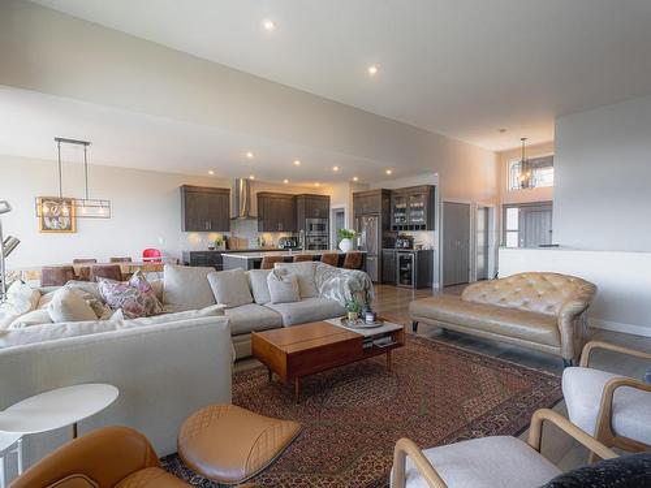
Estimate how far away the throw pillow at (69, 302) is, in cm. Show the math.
Opposite edges: (47, 308), (93, 308)
True size ~ 34.0 cm
Size in pixels = 93 - 47 = 46 px
Focal length ~ 330 px
Depth = focal length * true size / size in pixels = 330 * 34.0 / 46 = 243.9 cm
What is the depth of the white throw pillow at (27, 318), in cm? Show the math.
Opposite edges: (8, 327), (51, 320)
True size ~ 29.1 cm
Size in pixels = sqrt((51 - 8)**2 + (327 - 320)**2) = 44 px
Depth = focal length * true size / size in pixels = 330 * 29.1 / 44 = 218.2 cm
